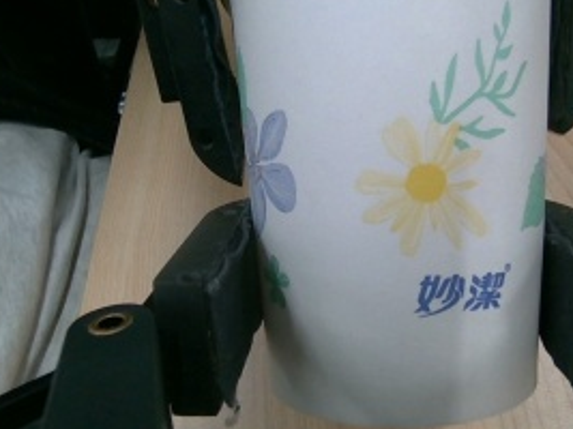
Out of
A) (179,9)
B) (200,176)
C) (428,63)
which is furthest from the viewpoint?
(200,176)

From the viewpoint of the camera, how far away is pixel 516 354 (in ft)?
0.24

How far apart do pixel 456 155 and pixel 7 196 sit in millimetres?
246

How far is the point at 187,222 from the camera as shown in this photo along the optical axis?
0.810ft

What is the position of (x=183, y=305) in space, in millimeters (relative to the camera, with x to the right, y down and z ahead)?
(-14, 13, 68)

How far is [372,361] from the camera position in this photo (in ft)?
0.24

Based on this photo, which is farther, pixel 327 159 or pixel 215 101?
pixel 215 101

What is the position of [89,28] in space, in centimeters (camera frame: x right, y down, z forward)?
(-14.6, -14.0, 37.1)

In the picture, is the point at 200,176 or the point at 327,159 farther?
the point at 200,176

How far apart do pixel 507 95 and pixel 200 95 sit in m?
0.06

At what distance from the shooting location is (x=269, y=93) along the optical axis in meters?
0.07

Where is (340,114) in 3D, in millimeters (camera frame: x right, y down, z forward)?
(8, -14, 67)

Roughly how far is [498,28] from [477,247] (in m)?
0.03

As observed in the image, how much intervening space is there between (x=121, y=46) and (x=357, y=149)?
1.150 ft

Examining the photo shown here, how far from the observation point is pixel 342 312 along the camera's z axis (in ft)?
0.24

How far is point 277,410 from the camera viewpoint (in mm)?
184

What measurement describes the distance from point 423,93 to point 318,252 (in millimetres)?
29

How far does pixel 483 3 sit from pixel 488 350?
0.05 m

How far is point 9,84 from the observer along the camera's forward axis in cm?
30.8

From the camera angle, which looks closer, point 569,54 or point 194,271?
point 194,271

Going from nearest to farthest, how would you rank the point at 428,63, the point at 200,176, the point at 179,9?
1. the point at 428,63
2. the point at 179,9
3. the point at 200,176

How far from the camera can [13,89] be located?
30.9cm

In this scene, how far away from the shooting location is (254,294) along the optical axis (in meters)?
0.09
